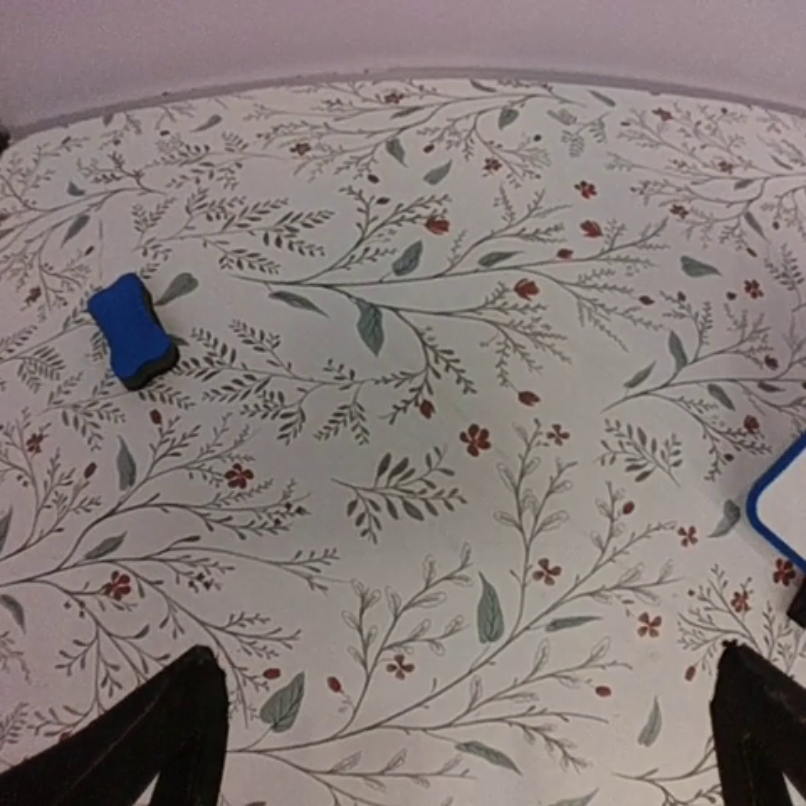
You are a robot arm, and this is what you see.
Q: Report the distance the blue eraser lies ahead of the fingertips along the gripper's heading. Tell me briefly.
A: The approach depth from the fingertips to the blue eraser is about 21.6 cm.
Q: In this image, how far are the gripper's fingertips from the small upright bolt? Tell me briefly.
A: I don't see a small upright bolt.
